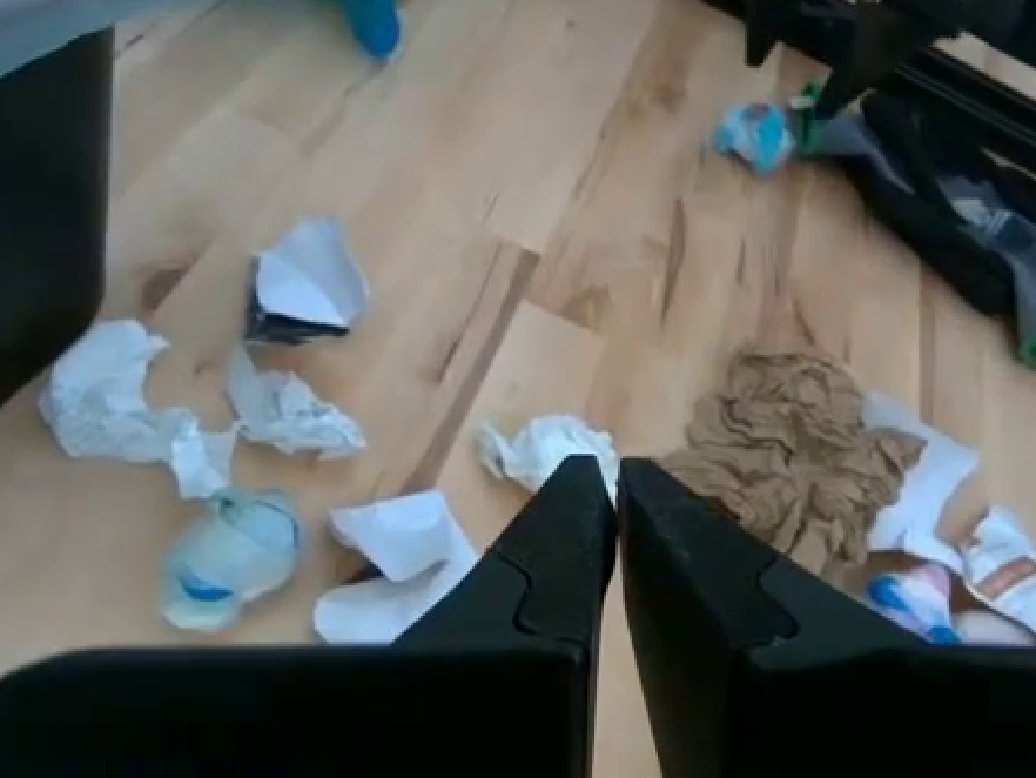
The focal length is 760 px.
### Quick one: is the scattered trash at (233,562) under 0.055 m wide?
Yes

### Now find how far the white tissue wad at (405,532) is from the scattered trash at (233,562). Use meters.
0.057

